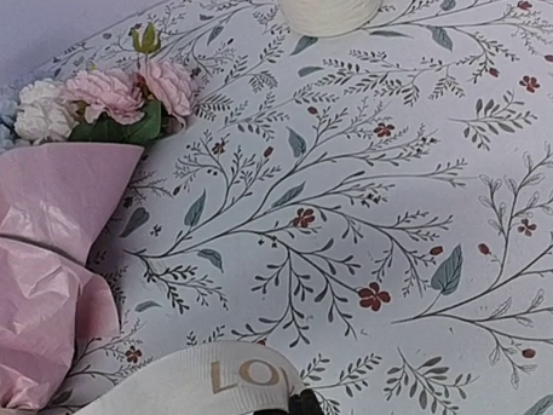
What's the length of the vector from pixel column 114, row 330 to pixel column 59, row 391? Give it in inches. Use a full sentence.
Going straight from pixel column 114, row 330 to pixel column 59, row 391 covers 3.1 inches.
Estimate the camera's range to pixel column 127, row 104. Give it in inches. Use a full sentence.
The depth of pixel column 127, row 104 is 13.1 inches.
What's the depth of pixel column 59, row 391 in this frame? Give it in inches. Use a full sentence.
The camera sees pixel column 59, row 391 at a depth of 11.4 inches.
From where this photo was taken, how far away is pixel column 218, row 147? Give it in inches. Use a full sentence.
Pixel column 218, row 147 has a depth from the camera of 13.7 inches.
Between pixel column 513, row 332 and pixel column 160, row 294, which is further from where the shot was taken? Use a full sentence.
Of pixel column 160, row 294 and pixel column 513, row 332, the one with the larger depth is pixel column 160, row 294.
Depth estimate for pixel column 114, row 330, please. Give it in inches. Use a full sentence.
The camera is separated from pixel column 114, row 330 by 11.7 inches.
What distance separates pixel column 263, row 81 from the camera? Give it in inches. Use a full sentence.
In this image, the depth of pixel column 263, row 81 is roughly 14.4 inches.
